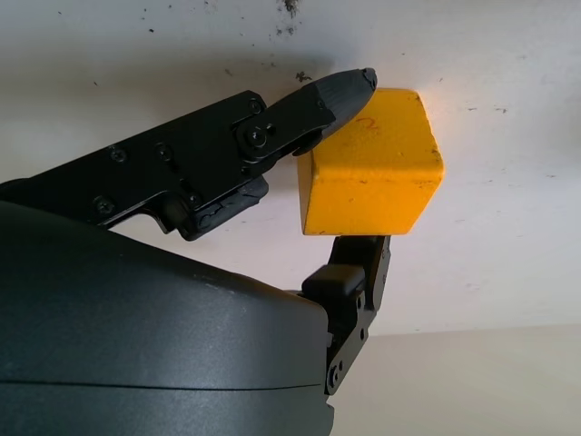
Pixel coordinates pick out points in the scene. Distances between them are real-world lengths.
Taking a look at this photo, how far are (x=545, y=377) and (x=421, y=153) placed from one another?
25.45 inches

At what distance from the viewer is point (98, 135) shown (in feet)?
0.57

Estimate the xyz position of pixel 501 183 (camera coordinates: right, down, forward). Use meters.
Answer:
(0.130, -0.022, 0.226)

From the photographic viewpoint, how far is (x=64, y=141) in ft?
0.57

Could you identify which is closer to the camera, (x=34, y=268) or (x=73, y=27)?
(x=34, y=268)

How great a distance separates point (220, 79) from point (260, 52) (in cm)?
2.2

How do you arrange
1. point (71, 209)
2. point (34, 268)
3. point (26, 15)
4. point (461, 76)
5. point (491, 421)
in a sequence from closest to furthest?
1. point (34, 268)
2. point (71, 209)
3. point (26, 15)
4. point (461, 76)
5. point (491, 421)

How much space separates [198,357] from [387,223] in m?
0.11

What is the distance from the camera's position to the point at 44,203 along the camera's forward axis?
0.07 m

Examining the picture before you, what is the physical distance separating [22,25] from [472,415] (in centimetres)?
70.9

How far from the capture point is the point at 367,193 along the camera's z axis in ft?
0.46

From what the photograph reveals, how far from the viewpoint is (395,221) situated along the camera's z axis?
15.0 cm

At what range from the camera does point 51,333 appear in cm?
4.8

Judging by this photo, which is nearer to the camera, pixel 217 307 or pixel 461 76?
pixel 217 307

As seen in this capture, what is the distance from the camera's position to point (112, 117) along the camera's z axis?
16.4 cm

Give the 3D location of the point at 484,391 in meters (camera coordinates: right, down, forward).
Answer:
(0.312, 0.288, 0.591)

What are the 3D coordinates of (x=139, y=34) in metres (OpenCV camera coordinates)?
(-0.060, -0.069, 0.133)

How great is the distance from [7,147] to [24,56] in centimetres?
6.1

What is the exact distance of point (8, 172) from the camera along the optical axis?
7.44 inches

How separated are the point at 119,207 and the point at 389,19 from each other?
0.12 metres

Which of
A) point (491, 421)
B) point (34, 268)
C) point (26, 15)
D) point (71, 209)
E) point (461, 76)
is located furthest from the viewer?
point (491, 421)

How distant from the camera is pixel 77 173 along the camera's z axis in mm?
72

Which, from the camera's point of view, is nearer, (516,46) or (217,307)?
(217,307)
